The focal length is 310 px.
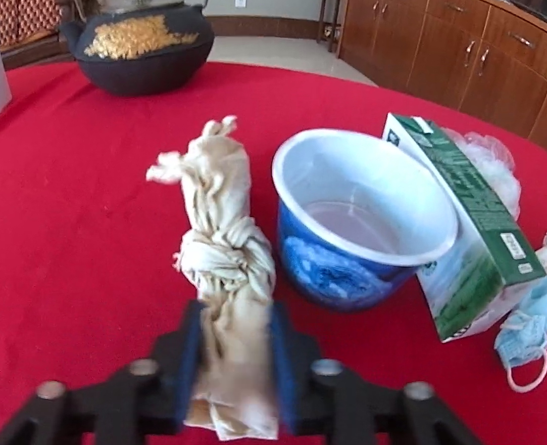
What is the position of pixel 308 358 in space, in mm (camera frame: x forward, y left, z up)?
(84, -11, -39)

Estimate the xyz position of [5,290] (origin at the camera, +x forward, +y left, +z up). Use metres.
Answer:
(0.115, 0.141, -0.036)

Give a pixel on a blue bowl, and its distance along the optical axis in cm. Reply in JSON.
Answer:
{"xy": [359, 225], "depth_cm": 17.3}

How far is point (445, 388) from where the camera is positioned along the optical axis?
0.114m

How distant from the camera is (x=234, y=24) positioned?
6.814 feet

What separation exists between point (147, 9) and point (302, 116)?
17.7 centimetres

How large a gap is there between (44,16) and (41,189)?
225.5 centimetres

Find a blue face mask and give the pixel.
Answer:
[538,321]

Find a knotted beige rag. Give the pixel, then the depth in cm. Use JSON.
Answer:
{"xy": [225, 240], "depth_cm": 12.2}

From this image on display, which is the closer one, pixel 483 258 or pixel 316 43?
pixel 483 258

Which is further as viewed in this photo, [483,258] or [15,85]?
[15,85]

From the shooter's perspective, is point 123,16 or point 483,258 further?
point 123,16

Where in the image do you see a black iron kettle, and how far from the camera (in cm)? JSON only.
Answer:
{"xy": [144, 48], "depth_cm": 21.8}

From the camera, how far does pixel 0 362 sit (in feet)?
0.294

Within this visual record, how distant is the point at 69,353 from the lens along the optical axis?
0.104m

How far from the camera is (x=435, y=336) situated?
133mm

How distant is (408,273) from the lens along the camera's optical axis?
0.112 meters

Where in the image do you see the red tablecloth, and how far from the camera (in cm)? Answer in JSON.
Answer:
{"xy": [15, 240], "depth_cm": 13.7}

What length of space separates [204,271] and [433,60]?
1.593m

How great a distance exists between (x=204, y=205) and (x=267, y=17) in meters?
2.568

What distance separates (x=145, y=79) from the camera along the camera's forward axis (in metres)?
0.245

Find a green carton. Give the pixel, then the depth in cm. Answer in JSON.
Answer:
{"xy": [470, 235], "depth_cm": 11.5}

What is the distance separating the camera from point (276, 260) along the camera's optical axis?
0.152m
